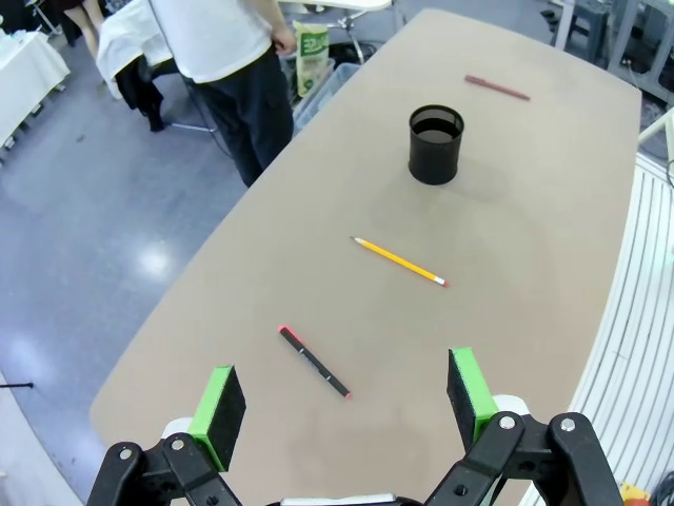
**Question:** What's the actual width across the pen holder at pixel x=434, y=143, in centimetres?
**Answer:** About 7.4 cm.

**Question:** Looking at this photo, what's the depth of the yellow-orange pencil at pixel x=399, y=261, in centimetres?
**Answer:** About 54.6 cm.

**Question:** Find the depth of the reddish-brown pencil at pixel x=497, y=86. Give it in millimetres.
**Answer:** About 679 mm.

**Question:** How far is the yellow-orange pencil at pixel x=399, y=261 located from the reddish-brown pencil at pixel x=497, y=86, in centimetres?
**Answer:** About 44.7 cm.

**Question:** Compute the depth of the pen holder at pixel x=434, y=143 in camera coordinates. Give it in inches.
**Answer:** About 20.3 in.

